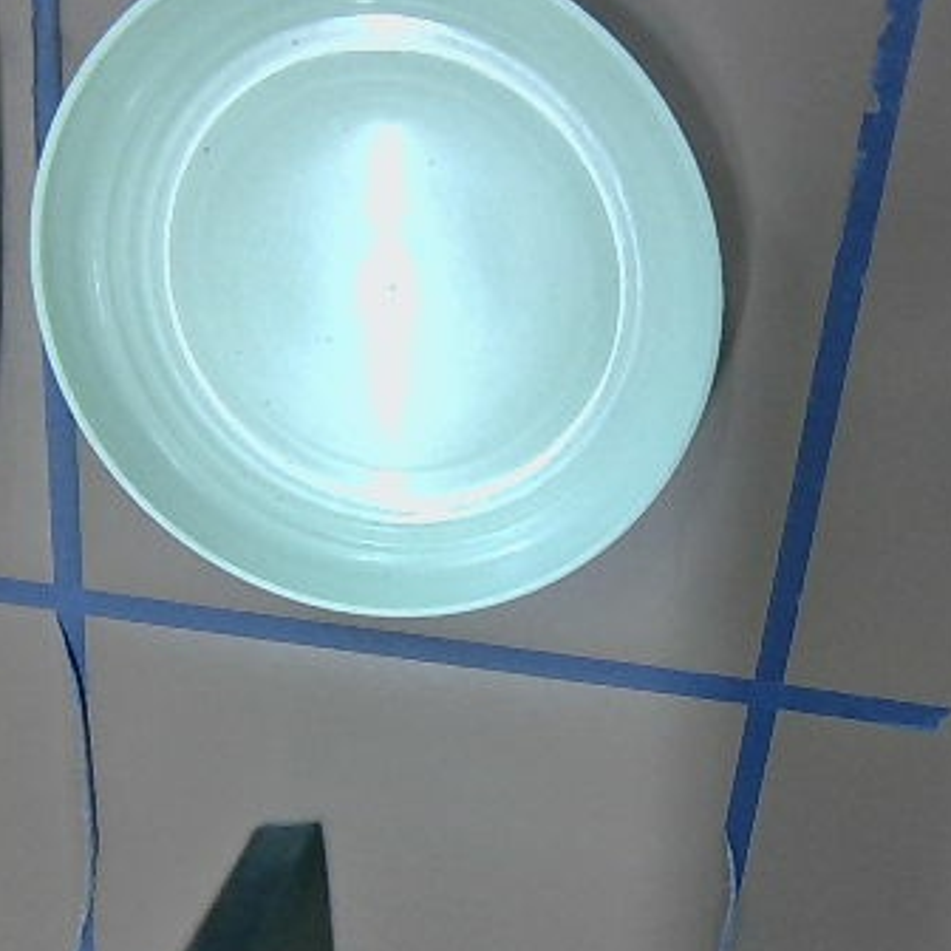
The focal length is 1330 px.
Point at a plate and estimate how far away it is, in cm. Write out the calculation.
Location: (383, 298)
Edge pixels: (35, 271), (720, 271)
Span in pixels = 720 - 35 = 685 px
True span ~ 19.5 cm
Distance from the camera = focal length * true span / span in pixels = 1330 * 19.5 / 685 = 37.9 cm
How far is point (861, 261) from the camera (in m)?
0.387
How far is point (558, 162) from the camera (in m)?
0.370
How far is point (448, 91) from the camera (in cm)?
36.5
